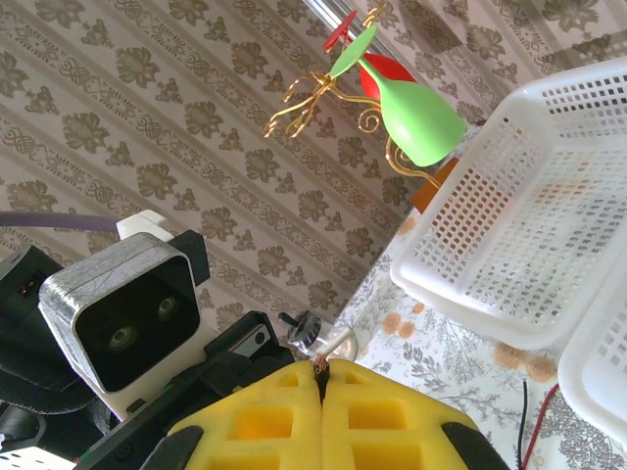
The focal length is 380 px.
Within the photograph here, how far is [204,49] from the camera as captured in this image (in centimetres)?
68.0

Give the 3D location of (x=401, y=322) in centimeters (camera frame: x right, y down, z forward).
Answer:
(13.7, 14.2, 61.9)

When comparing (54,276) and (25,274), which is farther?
(25,274)

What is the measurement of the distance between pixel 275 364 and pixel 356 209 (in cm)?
68.7

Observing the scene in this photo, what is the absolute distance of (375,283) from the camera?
2.421 feet

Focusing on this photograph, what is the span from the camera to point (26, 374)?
0.579 feet

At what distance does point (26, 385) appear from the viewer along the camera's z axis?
18.1cm

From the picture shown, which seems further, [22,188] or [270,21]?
[270,21]

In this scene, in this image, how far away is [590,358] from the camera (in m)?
0.290

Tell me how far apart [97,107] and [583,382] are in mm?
742

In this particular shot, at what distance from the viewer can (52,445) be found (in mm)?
213

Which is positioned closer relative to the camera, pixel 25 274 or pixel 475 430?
pixel 475 430

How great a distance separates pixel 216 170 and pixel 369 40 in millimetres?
404

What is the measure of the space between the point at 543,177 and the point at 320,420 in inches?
23.63

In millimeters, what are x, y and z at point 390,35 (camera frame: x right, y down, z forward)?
(142, -382, 730)

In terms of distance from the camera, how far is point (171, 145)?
27.01 inches

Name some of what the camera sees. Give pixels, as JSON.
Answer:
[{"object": "gold wire rack", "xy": [313, 93]}, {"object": "dark cable", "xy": [320, 366]}, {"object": "green glass", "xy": [416, 117]}]

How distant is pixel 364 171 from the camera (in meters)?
0.828
